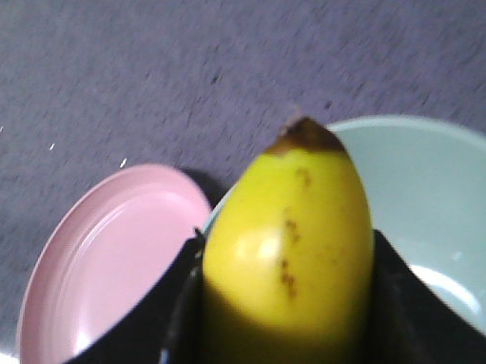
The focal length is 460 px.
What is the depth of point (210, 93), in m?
0.447
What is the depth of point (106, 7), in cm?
62.3
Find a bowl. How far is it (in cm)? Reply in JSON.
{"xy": [468, 212], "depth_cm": 23.5}
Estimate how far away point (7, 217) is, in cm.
52.1
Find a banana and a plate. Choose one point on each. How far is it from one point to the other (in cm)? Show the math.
Banana: at (288, 251), depth ≈ 8.2 cm
Plate: at (122, 236), depth ≈ 41.5 cm
Offset in the image plane ≈ 14.7 cm
Depth offset = 41.5 − 8.2 = 33.3 cm
Distance = √(offset in the image plane² + depth offset²) = √(14.7² + 33.3²) = 36.4 cm
